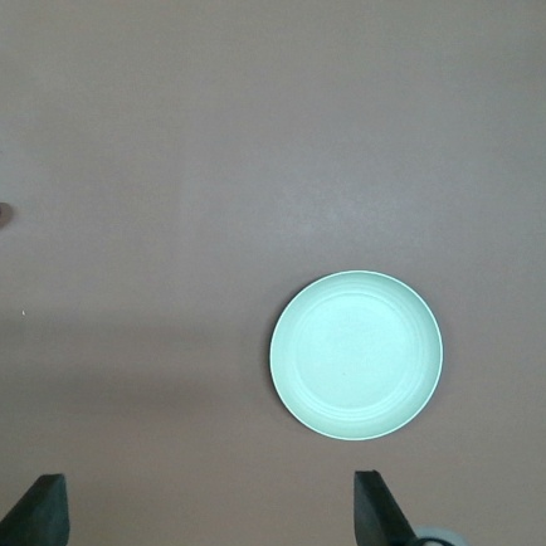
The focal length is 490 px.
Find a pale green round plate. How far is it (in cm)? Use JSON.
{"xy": [356, 342], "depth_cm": 64.6}
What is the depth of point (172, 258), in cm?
64.8
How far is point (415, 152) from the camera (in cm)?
62.9
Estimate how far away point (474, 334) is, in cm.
64.9
